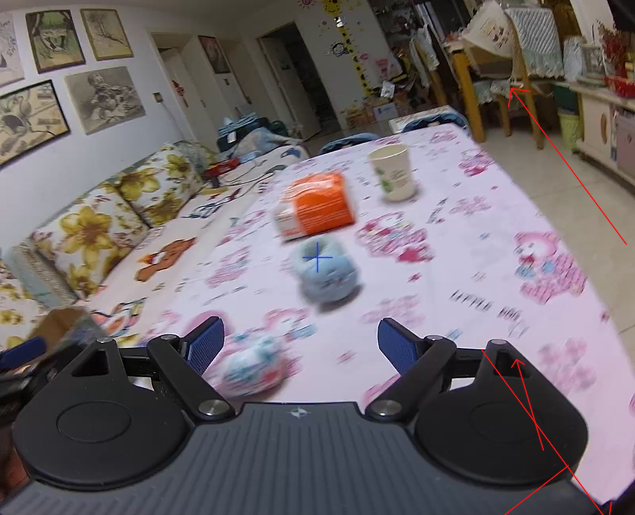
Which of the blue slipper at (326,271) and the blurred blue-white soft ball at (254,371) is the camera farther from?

blue slipper

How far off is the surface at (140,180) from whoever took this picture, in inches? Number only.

46.0

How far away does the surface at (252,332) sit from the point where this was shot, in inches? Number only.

9.6

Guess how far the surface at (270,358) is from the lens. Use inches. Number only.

7.1

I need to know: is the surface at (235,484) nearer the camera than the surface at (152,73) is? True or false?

True.

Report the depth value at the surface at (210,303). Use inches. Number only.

12.4

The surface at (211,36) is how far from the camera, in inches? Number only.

95.1

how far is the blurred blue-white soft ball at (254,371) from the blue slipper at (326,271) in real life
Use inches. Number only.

3.6

